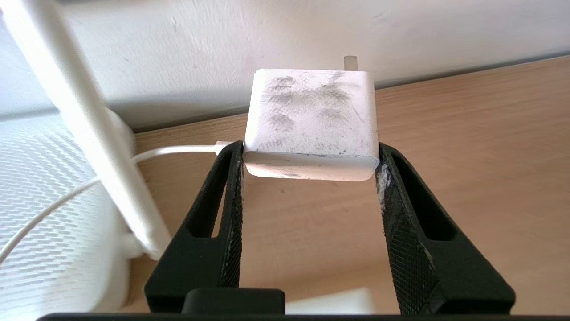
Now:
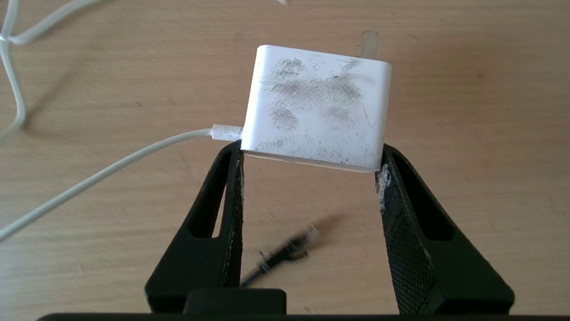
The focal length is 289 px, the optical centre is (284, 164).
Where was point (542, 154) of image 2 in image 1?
out of view
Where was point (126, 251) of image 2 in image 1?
out of view
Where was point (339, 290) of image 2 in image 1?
out of view
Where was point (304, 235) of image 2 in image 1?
out of view
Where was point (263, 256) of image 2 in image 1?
out of view
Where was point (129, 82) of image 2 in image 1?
out of view
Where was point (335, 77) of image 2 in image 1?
moved
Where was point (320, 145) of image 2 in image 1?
moved
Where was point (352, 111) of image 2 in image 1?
moved
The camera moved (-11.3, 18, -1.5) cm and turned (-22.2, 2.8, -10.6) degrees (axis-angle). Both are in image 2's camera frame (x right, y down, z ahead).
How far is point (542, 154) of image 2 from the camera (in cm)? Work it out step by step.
Same point in image 1: out of view, so can't triangulate
Depth by eye ≈ 22.2 cm
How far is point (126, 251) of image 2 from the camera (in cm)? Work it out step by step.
Same point in image 1: out of view, so can't triangulate
Depth by eye ≈ 19.6 cm
